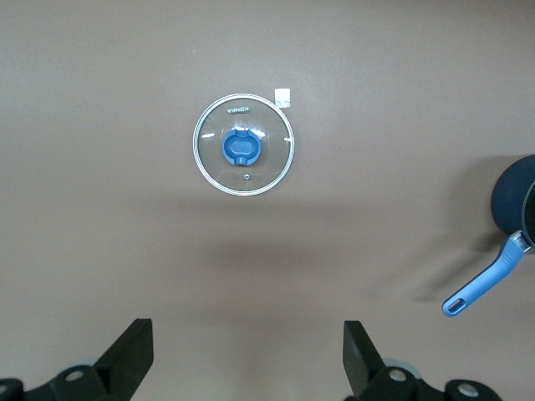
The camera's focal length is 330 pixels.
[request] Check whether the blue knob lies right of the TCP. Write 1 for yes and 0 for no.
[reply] 0
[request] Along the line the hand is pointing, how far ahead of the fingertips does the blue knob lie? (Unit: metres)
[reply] approx. 0.353 m
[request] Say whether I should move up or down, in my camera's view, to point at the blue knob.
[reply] up
